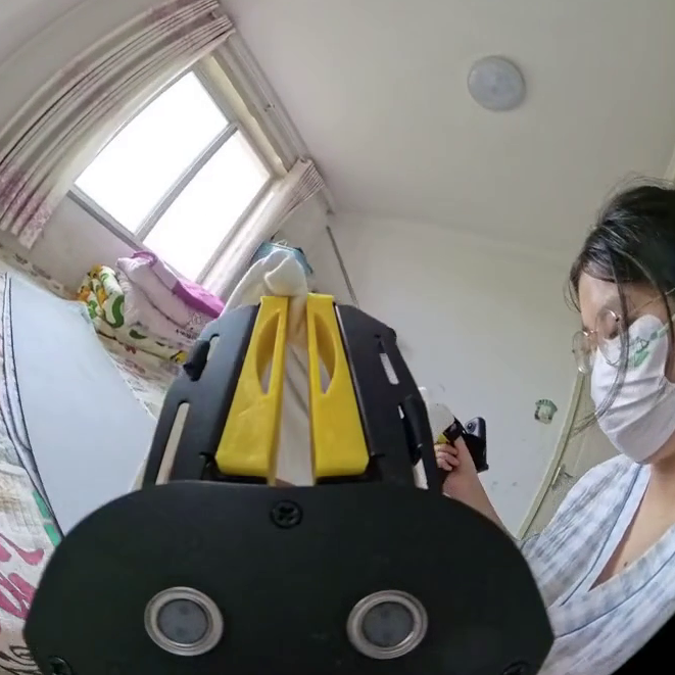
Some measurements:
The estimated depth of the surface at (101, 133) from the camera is 149 centimetres.
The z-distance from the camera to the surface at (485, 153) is 279 centimetres.
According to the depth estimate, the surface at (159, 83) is 168 centimetres from the camera.
